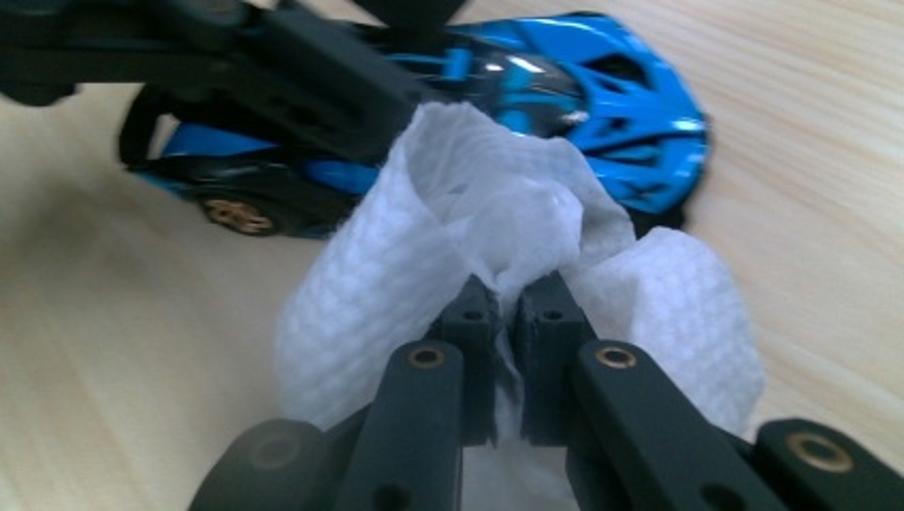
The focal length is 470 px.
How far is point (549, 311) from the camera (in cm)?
6.7
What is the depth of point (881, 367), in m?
0.097
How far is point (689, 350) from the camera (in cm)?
7.2
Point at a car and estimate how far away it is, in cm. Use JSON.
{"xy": [559, 73], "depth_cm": 12.0}
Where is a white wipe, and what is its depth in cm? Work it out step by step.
Pixel: (487, 205)
Endpoints: (315, 265), (726, 269)
Size in the image = √((726 − 315)² + (269 − 265)²) = 411 px
Physical size ≈ 6.9 cm
Distance from the camera = focal length × physical size ÷ size in the image = 470 × 6.9 ÷ 411 = 7.9 cm
